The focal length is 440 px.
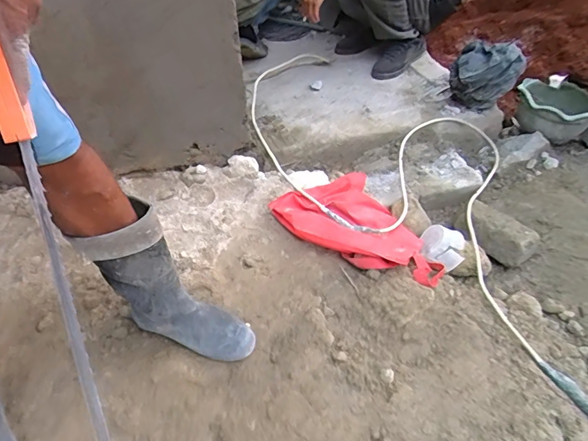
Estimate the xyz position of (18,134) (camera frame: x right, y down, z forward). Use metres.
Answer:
(-0.230, -0.072, 0.357)

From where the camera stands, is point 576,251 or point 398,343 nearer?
point 398,343

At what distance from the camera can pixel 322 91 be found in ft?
5.182

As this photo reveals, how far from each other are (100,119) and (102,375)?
1.934ft

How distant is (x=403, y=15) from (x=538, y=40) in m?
0.675

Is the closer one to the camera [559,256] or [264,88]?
[559,256]

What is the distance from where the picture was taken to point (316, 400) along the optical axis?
0.763m

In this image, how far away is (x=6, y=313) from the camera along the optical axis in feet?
2.874

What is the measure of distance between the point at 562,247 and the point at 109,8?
1.168m

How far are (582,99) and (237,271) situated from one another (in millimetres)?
1206

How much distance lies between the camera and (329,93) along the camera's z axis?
5.139 feet

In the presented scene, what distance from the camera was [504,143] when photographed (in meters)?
1.364

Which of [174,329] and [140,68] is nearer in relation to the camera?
[174,329]

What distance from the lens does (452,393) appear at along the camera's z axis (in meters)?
0.808

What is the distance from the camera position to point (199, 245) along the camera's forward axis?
1.052m

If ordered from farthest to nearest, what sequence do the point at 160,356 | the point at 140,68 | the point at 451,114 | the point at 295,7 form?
the point at 295,7, the point at 451,114, the point at 140,68, the point at 160,356

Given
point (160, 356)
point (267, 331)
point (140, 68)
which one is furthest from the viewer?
point (140, 68)

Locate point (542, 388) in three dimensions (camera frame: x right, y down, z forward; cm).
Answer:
(45.4, 30.7, 81.9)

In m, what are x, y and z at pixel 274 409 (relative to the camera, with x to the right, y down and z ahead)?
(-0.035, 0.326, 0.755)

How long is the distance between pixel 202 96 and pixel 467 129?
0.826 meters

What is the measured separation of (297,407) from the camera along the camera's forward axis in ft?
2.480

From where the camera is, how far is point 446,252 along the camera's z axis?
104.9 centimetres

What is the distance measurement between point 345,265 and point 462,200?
444 mm
